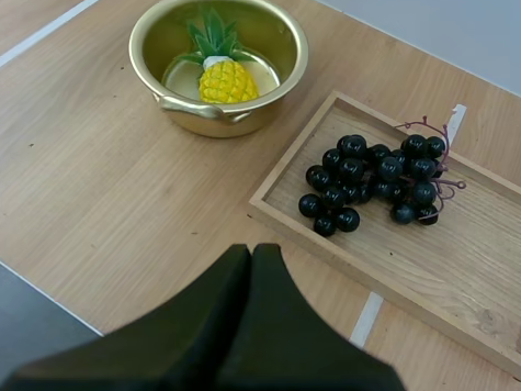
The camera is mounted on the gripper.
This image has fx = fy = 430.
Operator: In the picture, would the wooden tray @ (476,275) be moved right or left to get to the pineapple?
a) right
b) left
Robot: b) left
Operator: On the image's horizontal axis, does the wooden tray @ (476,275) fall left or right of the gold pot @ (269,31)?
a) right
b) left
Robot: a) right
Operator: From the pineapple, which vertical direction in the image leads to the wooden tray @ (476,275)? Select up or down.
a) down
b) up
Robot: a) down
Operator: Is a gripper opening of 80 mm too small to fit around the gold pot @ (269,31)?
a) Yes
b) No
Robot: a) Yes
